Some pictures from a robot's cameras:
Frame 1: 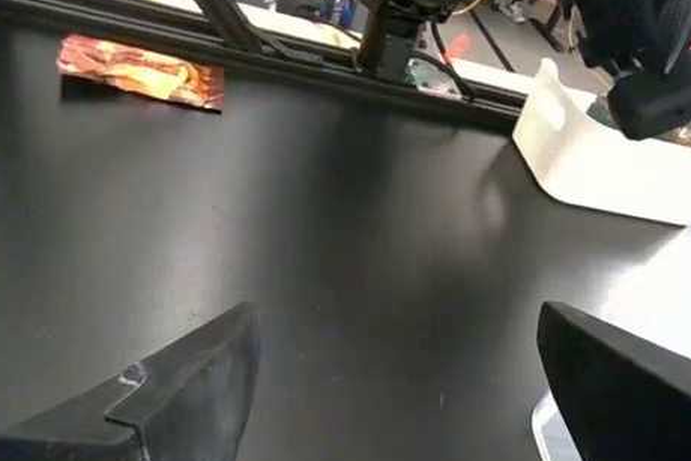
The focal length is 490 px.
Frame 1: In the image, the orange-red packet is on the left.
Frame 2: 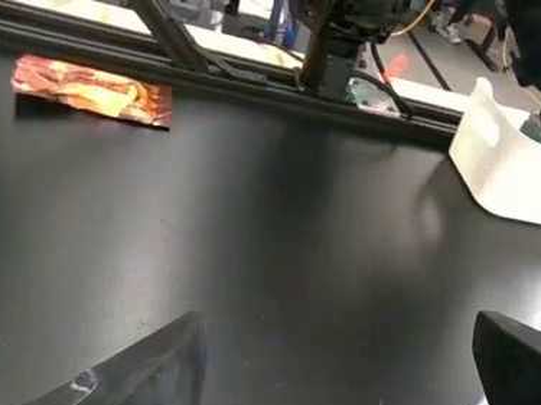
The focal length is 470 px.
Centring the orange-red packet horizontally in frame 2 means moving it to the right.
